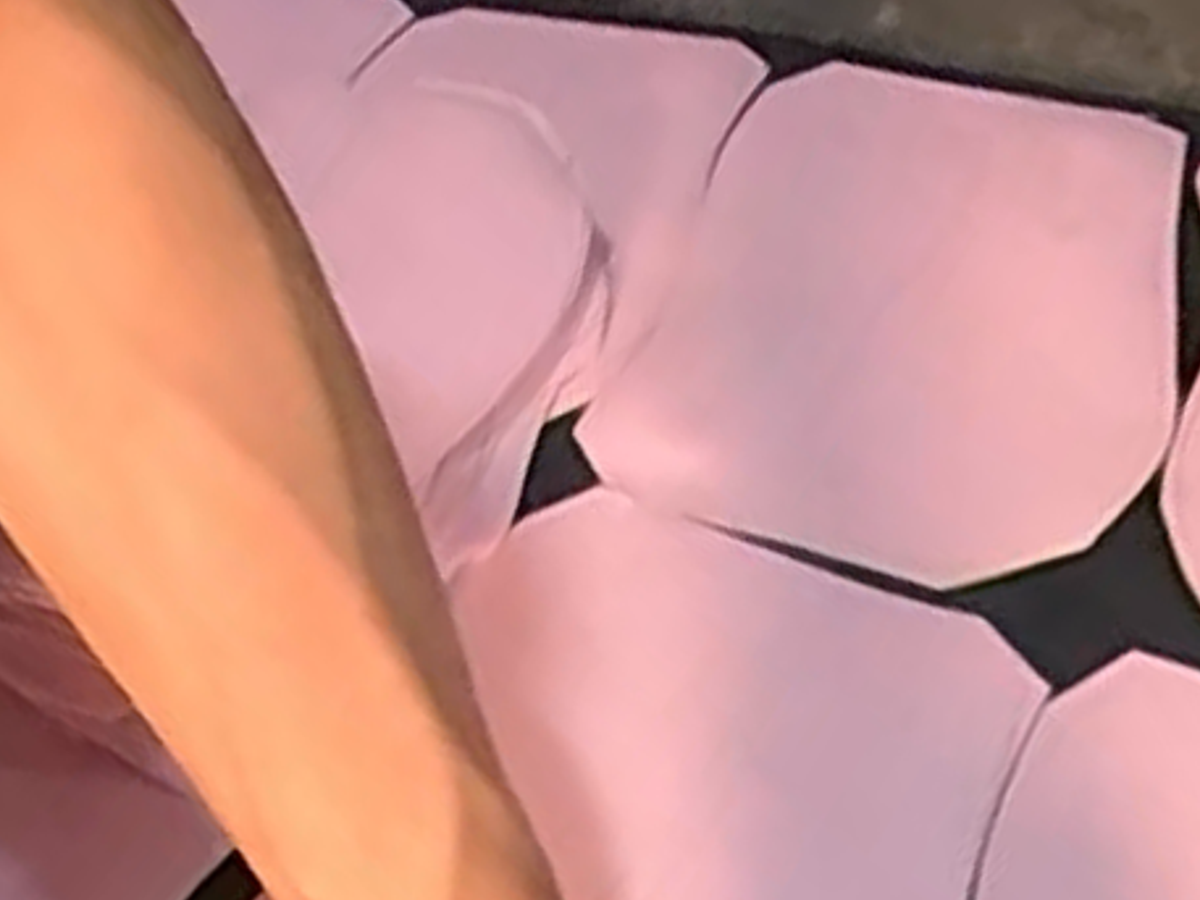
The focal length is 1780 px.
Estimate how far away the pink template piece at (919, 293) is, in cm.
68.4
